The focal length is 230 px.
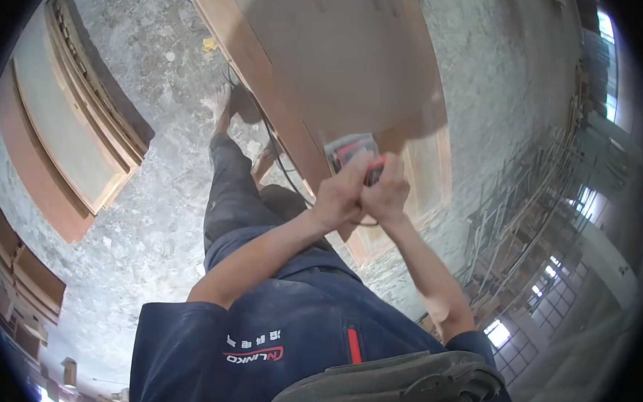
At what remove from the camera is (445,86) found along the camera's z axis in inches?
50.88

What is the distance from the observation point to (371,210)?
16.40 inches

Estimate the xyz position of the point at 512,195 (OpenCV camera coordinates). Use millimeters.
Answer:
(2819, -78, 2416)

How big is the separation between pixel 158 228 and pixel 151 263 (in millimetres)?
336

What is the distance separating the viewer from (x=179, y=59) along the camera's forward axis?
0.724 m

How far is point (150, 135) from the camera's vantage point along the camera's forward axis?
84.0cm

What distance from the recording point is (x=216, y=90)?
85.9 centimetres

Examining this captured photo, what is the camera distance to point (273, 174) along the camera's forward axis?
127.0cm

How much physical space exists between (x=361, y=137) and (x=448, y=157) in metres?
0.388

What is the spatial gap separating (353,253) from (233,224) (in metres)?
0.424

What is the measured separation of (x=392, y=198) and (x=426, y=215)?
45.8 centimetres

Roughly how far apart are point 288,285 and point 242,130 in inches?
37.56

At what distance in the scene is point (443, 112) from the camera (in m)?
0.544

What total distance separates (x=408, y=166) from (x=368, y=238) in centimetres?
26.1

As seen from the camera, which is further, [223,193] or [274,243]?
[223,193]

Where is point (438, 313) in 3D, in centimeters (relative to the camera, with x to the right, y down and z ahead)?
(21.6, 20.7, 33.7)

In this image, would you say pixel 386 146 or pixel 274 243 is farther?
pixel 386 146

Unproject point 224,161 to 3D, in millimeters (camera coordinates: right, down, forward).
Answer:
(-276, -112, 589)

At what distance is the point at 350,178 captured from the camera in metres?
0.402

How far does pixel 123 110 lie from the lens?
27.52 inches
